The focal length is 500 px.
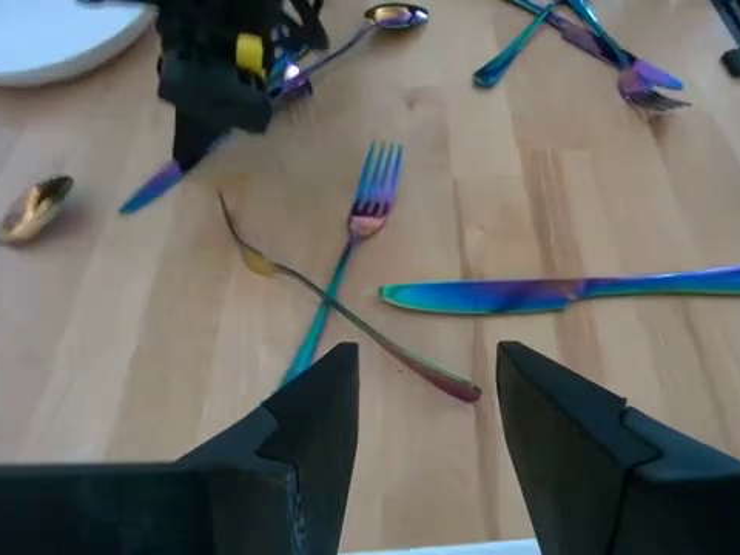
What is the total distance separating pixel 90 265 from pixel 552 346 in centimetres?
28.3

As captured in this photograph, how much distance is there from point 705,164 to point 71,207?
42.8cm

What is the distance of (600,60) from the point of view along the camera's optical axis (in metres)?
0.383

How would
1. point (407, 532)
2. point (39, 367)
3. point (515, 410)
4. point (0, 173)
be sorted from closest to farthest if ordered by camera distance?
point (515, 410) < point (407, 532) < point (39, 367) < point (0, 173)

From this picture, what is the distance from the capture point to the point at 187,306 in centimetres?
29.7

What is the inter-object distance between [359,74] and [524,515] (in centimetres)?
33.2

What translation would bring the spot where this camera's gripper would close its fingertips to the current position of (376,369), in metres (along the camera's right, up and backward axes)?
(-0.011, -0.028, -0.155)

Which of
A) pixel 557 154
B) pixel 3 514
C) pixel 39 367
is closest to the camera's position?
pixel 3 514

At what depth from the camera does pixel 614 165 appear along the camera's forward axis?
0.324 m

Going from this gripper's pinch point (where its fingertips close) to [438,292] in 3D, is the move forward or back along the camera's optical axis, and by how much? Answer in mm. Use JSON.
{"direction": "forward", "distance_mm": 172}

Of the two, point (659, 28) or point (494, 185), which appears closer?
point (494, 185)

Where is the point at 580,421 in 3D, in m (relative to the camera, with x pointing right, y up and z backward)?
(0.030, -0.021, -0.070)

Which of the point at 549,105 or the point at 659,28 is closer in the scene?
the point at 549,105

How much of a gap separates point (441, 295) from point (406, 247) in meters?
0.041

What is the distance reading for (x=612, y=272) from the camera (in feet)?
0.921

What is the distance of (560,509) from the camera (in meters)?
0.076

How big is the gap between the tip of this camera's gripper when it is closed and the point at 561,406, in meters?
0.037

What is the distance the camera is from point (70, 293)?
1.017 feet

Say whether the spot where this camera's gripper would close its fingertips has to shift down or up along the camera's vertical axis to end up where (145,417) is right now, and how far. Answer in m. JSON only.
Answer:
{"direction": "down", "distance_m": 0.052}

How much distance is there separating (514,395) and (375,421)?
0.541ft

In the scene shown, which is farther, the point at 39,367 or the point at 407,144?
the point at 407,144

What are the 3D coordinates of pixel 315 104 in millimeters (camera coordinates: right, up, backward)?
(-41, 133, -385)

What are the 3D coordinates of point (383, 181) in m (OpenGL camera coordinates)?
(0.009, 0.063, -0.330)

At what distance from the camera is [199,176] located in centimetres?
35.5

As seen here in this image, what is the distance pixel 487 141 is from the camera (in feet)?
1.136

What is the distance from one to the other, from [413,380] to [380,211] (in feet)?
0.368

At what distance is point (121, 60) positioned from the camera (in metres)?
0.439
